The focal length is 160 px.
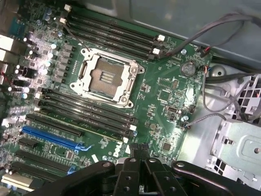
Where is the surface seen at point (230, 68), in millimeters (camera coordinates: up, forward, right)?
(51, 261, 165)

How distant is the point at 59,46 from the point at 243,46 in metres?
0.265

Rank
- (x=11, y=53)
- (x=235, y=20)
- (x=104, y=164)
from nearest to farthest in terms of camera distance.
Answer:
(x=104, y=164), (x=235, y=20), (x=11, y=53)

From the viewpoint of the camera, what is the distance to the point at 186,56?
0.805 feet

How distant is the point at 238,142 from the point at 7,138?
1.063ft

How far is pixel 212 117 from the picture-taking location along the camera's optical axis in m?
0.260

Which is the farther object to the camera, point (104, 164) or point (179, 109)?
point (179, 109)

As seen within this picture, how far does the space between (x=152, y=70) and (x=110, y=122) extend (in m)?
0.103

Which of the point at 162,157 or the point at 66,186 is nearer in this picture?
the point at 66,186

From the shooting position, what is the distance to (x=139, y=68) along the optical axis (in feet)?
0.806

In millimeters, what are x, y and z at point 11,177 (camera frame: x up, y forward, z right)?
(-120, 246, -184)

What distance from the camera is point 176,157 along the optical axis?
9.83 inches

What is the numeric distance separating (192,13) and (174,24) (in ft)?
0.115

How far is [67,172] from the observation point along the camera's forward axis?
244 mm

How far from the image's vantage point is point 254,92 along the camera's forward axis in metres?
0.224

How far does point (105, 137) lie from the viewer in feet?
0.827

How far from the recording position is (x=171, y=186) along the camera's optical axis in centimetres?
7.7

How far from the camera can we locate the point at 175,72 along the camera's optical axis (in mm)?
247

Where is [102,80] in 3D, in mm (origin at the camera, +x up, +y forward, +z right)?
(29, 247, -42)

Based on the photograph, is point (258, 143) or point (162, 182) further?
point (258, 143)

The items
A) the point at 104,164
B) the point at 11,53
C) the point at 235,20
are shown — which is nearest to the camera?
the point at 104,164

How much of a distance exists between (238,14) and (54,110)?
0.261m

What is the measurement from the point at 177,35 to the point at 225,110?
0.469 feet
